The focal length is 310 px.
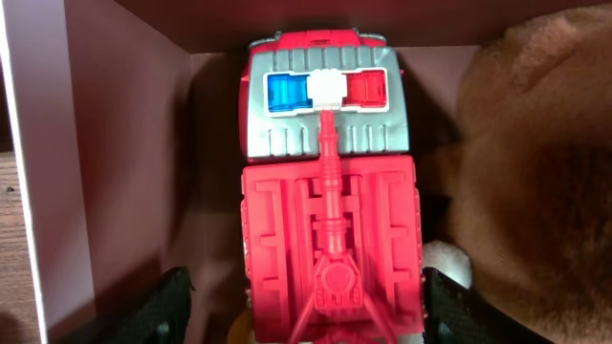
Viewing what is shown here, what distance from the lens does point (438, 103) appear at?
0.457 ft

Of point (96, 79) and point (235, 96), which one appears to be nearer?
point (96, 79)

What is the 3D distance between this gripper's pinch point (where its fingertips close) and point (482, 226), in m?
0.064

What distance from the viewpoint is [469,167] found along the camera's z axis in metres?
0.117

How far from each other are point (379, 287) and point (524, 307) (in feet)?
0.158

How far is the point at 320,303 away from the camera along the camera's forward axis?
0.082m

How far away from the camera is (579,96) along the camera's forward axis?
0.262 feet

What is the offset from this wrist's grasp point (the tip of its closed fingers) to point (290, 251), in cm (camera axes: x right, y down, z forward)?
(-0.4, -1.1, -0.7)

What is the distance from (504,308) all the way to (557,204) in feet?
0.126

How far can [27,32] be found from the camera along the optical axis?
0.064 metres

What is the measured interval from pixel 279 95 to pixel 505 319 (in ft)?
0.250

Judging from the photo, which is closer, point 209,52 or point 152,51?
point 152,51

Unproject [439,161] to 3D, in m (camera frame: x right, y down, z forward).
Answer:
(0.057, -0.005, 0.134)

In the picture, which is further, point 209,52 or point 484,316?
point 209,52

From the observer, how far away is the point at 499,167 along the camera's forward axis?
0.102 metres

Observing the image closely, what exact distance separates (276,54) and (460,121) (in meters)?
0.083

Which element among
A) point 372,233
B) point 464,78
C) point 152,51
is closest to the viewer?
point 372,233

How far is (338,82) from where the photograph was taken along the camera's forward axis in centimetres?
8.7

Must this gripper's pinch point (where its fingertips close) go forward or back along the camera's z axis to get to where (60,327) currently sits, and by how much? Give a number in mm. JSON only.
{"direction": "back", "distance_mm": 24}

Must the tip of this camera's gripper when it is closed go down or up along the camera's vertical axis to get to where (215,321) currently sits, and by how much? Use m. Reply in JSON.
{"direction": "down", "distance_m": 0.042}

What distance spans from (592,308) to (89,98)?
14.3cm

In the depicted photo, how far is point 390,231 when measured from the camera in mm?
86

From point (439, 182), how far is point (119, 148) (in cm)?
11.9

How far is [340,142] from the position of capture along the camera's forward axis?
0.290ft

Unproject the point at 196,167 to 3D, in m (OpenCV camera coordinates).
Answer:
(-0.052, -0.002, 0.146)

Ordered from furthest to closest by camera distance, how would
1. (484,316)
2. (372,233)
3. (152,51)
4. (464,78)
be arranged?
(464,78) → (152,51) → (372,233) → (484,316)

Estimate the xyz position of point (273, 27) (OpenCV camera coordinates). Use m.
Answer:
(-0.012, -0.053, 0.112)
